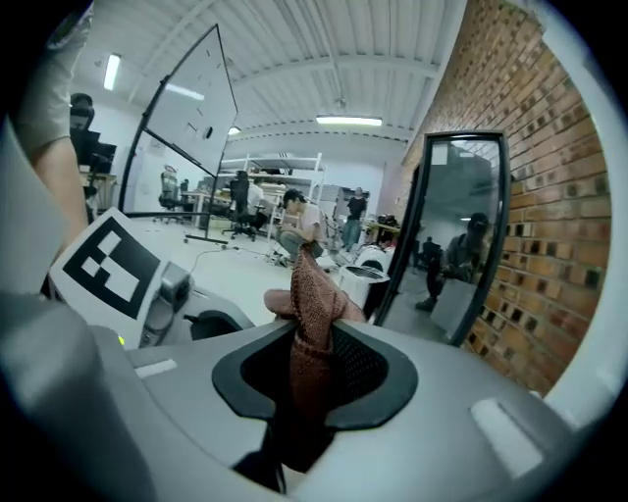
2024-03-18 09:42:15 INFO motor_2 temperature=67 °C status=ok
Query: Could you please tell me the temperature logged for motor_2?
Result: The logged temperature for motor_2 is 67 °C.
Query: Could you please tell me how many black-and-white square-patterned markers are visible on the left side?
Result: There is one black-and-white patterned marker.
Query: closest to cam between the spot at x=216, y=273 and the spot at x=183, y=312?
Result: spot at x=183, y=312
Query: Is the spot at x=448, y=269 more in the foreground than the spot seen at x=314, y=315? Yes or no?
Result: No
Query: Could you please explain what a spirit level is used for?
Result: A spirit level is used to check whether a surface is perfectly horizontal or vertical.
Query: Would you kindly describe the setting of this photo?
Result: It is an indoor workspace with a white ceiling, a brick wall, shelving and office chairs.
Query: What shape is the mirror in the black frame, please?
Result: A tall rectangle
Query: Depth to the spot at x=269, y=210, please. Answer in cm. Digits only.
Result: 286.3
